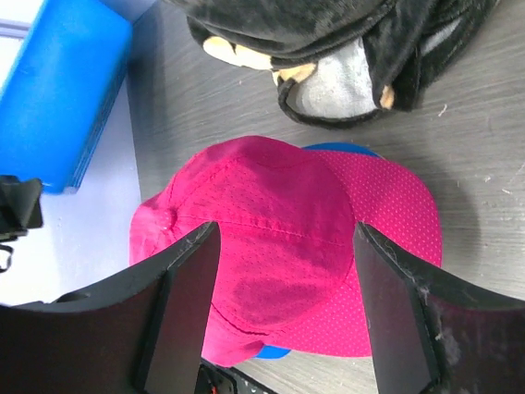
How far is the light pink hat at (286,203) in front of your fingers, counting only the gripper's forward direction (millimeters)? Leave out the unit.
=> 67
